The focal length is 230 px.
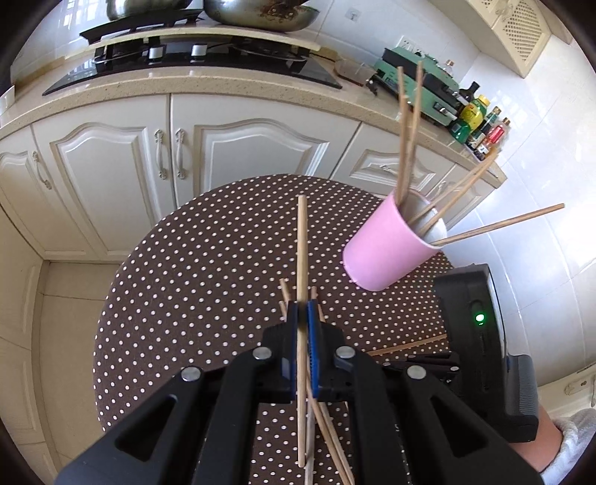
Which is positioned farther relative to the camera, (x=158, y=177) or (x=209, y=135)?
(x=158, y=177)

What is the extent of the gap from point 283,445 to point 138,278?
0.216 metres

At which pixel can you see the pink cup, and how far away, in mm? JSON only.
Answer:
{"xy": [387, 250], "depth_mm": 220}

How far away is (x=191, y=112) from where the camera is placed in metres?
0.346

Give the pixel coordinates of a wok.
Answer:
(257, 14)

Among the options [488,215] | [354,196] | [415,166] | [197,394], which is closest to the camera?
[197,394]

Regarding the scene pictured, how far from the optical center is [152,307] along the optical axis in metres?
0.183

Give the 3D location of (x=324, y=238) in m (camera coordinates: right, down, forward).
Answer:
(0.032, -0.014, 0.297)

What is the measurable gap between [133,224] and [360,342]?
70.7 centimetres

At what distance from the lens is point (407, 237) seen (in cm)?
19.6

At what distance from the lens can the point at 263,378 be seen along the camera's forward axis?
2.75 inches

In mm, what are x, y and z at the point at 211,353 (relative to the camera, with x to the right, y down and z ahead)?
(-81, 95, 183)

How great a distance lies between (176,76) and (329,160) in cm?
40.0

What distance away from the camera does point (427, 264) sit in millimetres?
343

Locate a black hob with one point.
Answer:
[194, 56]

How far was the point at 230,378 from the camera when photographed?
0.063m

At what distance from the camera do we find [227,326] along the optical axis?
20.2 centimetres

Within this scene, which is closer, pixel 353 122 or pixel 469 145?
pixel 353 122

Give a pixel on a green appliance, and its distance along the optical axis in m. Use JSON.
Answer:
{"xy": [411, 81], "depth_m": 0.506}

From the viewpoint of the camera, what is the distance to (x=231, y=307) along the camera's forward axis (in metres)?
0.213

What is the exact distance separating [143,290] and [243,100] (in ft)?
1.192
